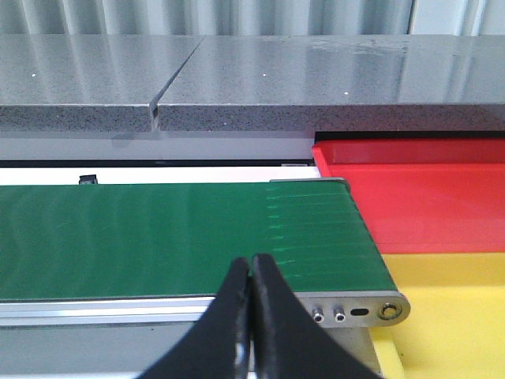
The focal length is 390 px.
**If this photo were rotated a quarter turn clockwise, which part would the red tray at x=426, y=197 end up in, top or bottom?**
bottom

**Is there more horizontal room between the red tray at x=426, y=197 and the right edge of the photo than between it and the left edge?**
no

